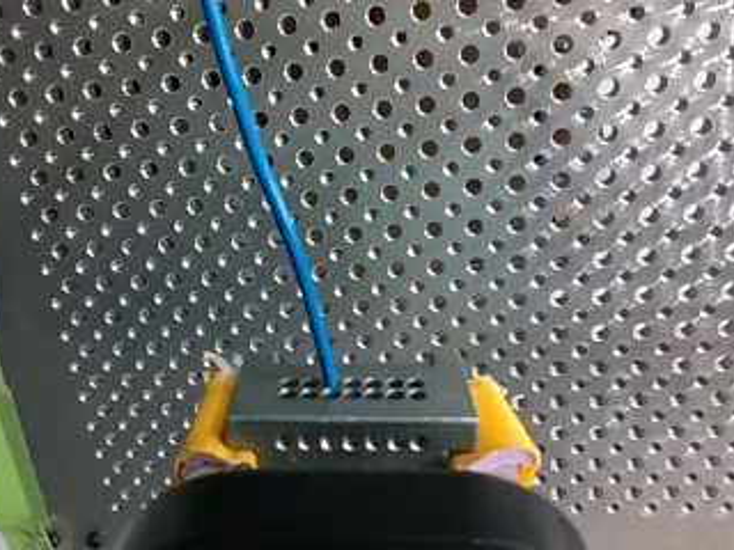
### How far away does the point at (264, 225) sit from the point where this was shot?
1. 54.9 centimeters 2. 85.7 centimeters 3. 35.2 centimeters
3

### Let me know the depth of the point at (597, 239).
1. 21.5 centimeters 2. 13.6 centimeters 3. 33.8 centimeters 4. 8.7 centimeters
3

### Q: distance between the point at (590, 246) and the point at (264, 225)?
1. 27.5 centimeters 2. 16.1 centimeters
2

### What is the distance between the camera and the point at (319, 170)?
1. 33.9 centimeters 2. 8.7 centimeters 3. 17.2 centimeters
1

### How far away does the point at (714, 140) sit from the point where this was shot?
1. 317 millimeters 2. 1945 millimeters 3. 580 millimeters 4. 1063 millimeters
1

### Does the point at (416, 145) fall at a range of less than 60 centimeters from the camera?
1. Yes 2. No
1

